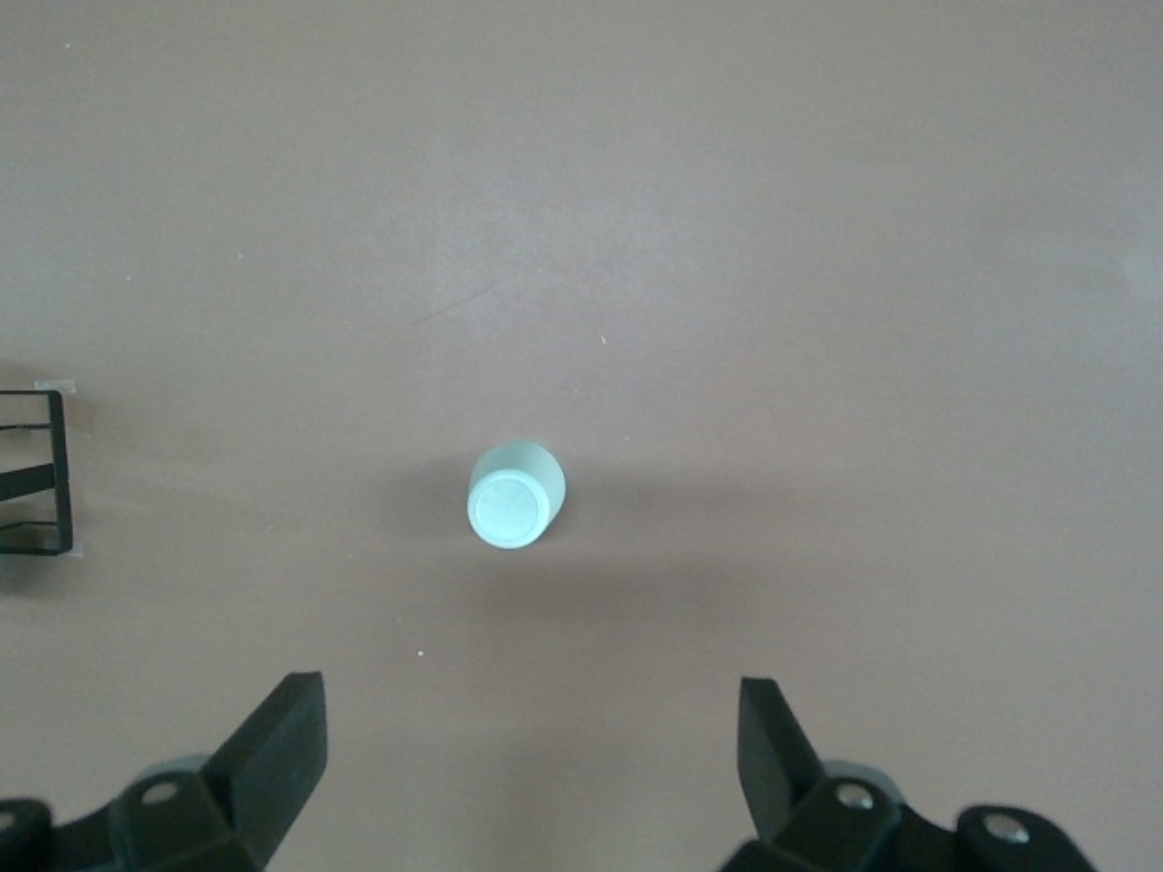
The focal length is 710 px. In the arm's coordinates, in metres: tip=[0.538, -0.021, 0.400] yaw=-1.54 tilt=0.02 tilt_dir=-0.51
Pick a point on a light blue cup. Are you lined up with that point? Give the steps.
Light blue cup: at (518, 480)
Spot straight below the gripper: (563, 463)
Error right in the image ≈ -0.029 m
Error up in the image ≈ 0.000 m
Image right, in the arm's axes = (cos(yaw), sin(yaw)) = (cos(-1.54), sin(-1.54)) = (0.031, -1.000)
Image up, in the arm's axes = (-sin(yaw), cos(yaw)) = (1.000, 0.031)
Move = error right × image right + error up × image up = -0.029 × (0.031, -1.000) + 0.000 × (1.000, 0.031) = (-0.001, 0.029) m
Target = tip + move = (0.538, -0.021) + (-0.001, 0.029) = (0.537, 0.008) m
Distance to move = √((-0.001)² + 0.029²) = 0.029 m
Lined up (within 0.02 m)? 0.029 ≥ 0.02, so no
